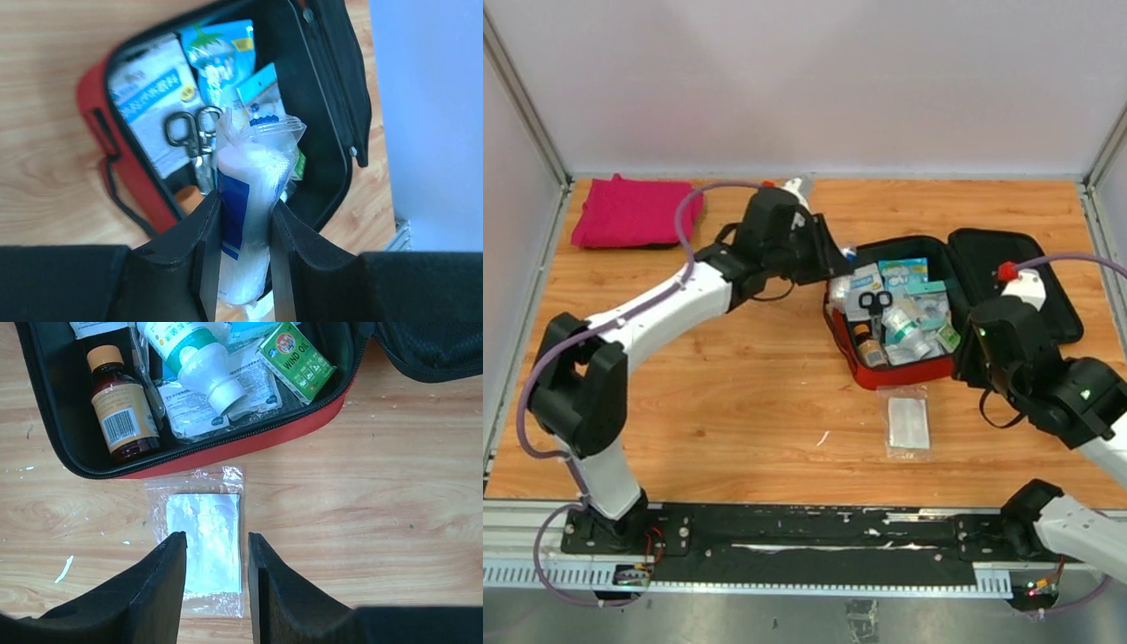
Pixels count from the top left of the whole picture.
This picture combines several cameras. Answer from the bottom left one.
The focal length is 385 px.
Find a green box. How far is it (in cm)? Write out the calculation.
Location: (293, 359)
Edges: (269, 335), (322, 387)
Size in the image = sqrt((322 - 269)^2 + (387 - 335)^2) = 74 px
Physical size: about 5.8 cm
Distance from the camera = focal length * physical size / size in the image = 385 * 5.8 / 74 = 30.2 cm
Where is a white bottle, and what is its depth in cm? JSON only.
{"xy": [190, 339], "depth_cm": 28.7}
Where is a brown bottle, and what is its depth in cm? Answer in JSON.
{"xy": [122, 415], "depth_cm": 30.6}
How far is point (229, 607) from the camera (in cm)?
34.5
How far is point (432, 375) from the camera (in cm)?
23.5
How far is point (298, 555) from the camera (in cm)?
33.4
